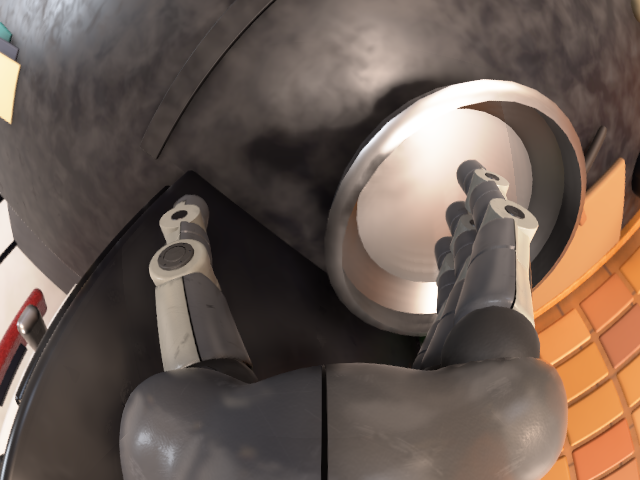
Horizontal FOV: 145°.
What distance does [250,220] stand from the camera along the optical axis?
0.937ft

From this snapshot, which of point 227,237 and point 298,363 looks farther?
point 227,237

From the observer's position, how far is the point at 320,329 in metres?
0.265

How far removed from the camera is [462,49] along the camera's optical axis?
167 mm

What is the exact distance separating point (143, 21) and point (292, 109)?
0.201 meters

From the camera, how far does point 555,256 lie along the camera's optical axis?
0.723ft

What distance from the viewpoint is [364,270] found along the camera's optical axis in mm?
302

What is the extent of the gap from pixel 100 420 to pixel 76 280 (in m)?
0.942

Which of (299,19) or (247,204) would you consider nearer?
(299,19)

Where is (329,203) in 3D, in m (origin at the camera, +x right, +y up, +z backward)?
(0.011, 0.041, -0.280)

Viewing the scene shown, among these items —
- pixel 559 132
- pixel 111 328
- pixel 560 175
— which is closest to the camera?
pixel 111 328

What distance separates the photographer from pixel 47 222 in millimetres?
299

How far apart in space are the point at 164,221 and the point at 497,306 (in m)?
0.152

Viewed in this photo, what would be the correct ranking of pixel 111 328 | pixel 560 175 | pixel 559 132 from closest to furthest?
pixel 111 328 → pixel 559 132 → pixel 560 175

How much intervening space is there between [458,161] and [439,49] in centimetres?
11.8

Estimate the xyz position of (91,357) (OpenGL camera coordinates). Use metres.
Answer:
(-0.131, -0.068, -0.091)

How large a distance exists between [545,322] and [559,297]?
6.5cm

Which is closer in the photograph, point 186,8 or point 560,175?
point 186,8

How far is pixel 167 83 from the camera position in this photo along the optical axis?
19.2cm

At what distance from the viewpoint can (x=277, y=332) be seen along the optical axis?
21.9cm

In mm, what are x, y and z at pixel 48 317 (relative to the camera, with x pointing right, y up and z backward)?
(-1433, -409, -724)

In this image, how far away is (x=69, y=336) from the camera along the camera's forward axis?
86 millimetres

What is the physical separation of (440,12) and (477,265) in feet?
0.798
